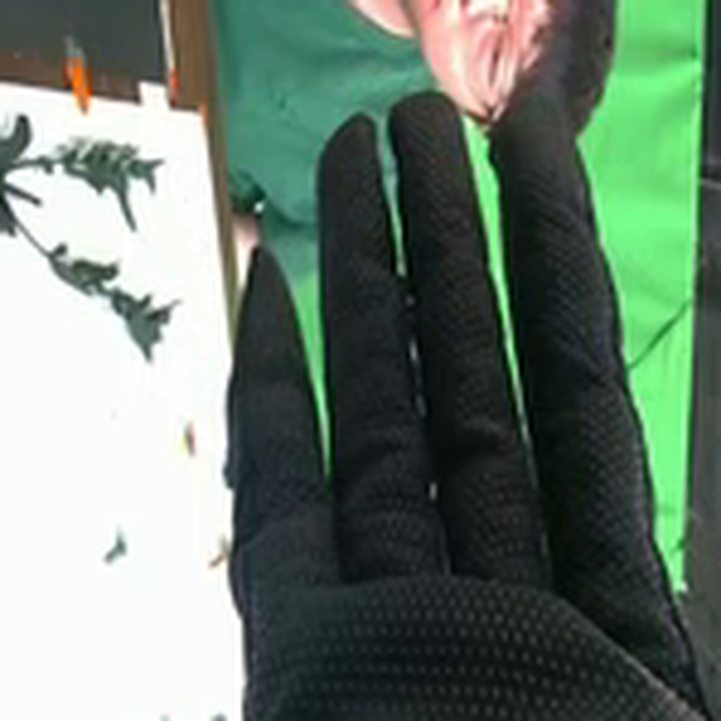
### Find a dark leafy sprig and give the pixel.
<84, 268>

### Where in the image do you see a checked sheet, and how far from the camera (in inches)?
Not in this picture

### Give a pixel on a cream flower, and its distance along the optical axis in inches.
Not found

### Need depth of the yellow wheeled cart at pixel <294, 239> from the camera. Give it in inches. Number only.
Not in frame

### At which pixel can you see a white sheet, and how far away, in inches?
<26, 583>, 8.1 inches

